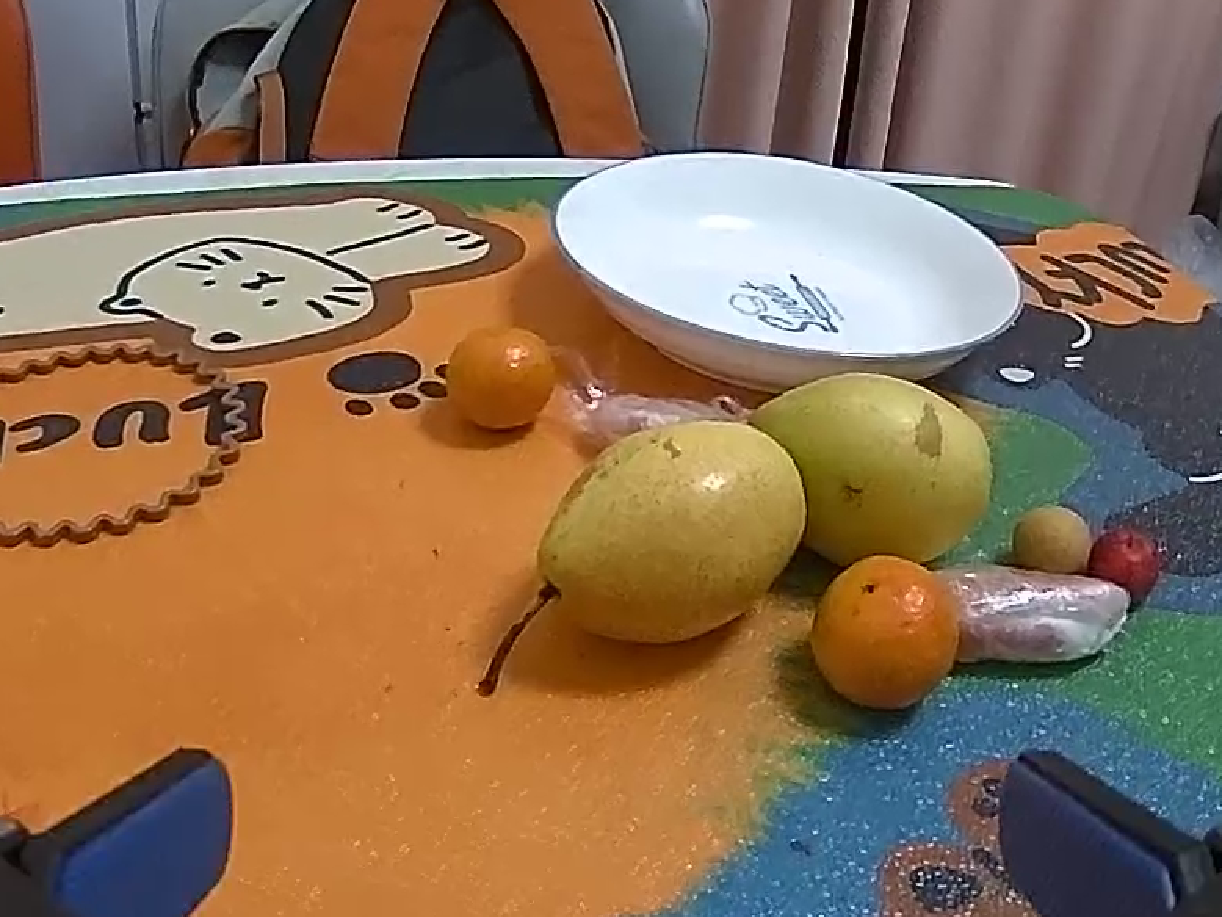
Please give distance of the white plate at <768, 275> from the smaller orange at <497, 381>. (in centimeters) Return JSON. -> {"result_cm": 18.8}
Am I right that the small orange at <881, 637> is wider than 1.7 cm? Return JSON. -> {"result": true}
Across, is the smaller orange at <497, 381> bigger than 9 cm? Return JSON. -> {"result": false}
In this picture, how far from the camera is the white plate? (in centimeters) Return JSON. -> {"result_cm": 55.0}
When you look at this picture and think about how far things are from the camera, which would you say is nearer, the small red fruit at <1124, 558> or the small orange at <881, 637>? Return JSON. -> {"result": "small orange"}
